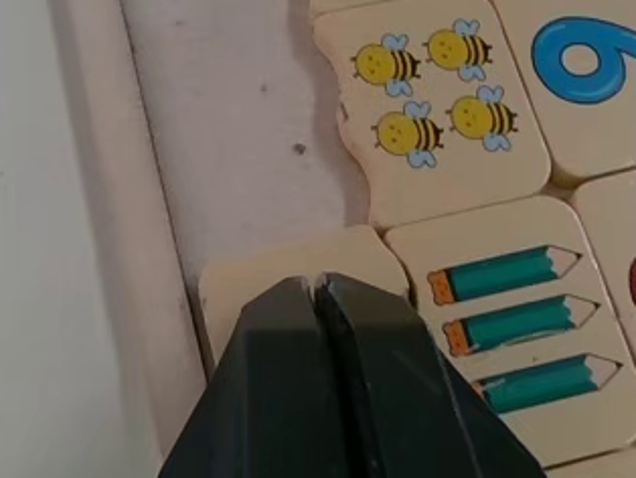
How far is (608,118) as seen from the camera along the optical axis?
12.3 cm

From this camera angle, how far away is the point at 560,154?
12.0cm

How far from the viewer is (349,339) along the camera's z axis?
3.37 inches

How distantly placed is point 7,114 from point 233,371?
0.066 m

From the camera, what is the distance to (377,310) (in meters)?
0.091

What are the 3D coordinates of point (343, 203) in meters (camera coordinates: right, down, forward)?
(0.003, -0.005, 0.116)

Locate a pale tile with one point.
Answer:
(294,272)

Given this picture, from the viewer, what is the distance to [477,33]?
0.125m

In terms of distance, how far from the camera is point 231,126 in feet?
0.389

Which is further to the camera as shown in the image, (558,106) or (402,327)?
(558,106)

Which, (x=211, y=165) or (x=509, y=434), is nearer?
(x=509, y=434)

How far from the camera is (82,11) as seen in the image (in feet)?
0.401

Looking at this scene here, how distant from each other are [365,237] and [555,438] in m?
0.036

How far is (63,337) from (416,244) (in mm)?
51

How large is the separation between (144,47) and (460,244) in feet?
0.185

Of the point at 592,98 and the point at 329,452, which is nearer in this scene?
the point at 329,452

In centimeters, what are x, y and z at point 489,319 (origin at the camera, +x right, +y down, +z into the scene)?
(2.3, 1.1, 11.2)

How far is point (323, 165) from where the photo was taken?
118mm
